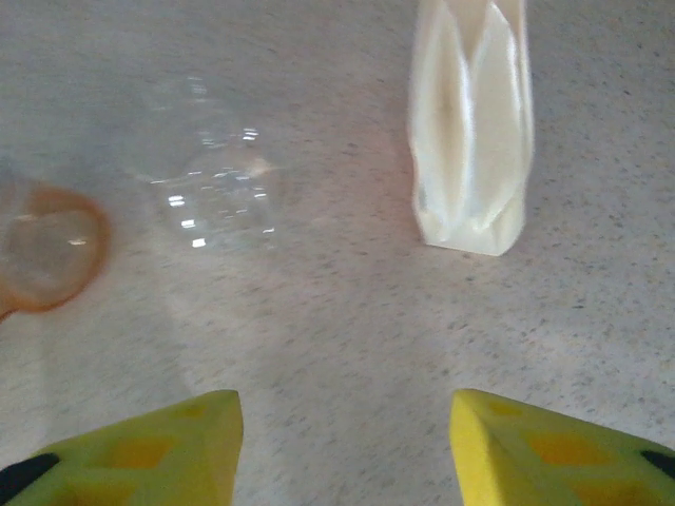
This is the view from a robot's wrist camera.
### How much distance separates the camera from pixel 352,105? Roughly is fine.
Around 36 cm

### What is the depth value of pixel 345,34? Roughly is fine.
Around 38 cm

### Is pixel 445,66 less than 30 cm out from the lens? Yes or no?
Yes

